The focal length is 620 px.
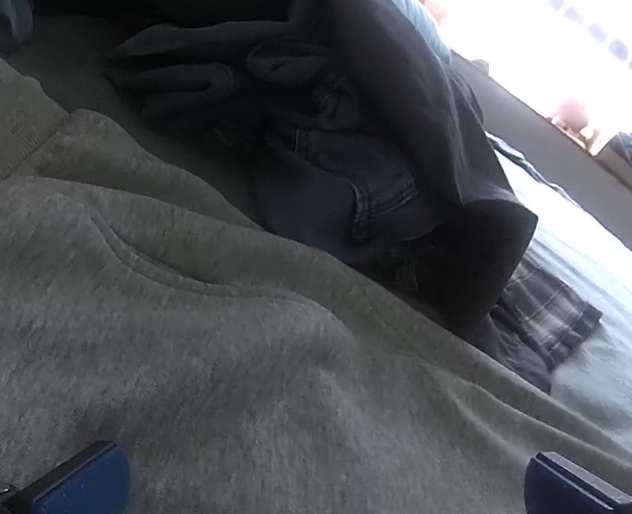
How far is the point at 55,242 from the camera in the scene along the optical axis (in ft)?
0.557

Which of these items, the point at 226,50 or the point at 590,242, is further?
the point at 590,242

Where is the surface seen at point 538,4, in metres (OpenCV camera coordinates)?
(0.951, -1.114, 2.431)

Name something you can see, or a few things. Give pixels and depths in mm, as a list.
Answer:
- cluttered sill (612, 137): 2096 mm

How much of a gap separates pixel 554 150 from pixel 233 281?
2.057 meters

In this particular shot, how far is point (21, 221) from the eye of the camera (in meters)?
0.164

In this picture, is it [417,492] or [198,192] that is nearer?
[417,492]

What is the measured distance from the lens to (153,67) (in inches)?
13.96

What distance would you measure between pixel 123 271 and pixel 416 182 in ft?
0.623

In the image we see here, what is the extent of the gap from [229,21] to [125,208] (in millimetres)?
208

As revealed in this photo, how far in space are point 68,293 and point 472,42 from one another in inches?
101.61

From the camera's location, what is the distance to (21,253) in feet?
0.521

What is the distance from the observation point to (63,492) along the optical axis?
0.098 metres

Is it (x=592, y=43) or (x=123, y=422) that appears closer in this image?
(x=123, y=422)

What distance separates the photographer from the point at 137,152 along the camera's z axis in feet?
0.784

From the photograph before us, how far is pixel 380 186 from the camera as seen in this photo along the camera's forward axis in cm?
32.5

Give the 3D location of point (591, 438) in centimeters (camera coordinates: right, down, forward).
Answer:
(14.4, 9.2, 29.2)

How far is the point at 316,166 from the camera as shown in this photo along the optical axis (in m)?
0.324
